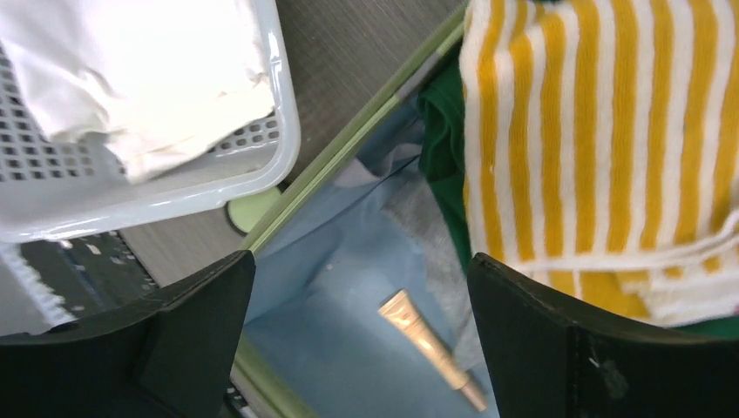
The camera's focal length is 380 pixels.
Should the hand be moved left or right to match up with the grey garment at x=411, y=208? right
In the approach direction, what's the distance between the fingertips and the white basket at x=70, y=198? 13.9 centimeters
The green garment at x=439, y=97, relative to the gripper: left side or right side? right
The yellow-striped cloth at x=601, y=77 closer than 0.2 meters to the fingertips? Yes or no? yes
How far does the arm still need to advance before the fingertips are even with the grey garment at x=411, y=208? 10.3 centimeters
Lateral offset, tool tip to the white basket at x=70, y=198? 25.5 centimeters left
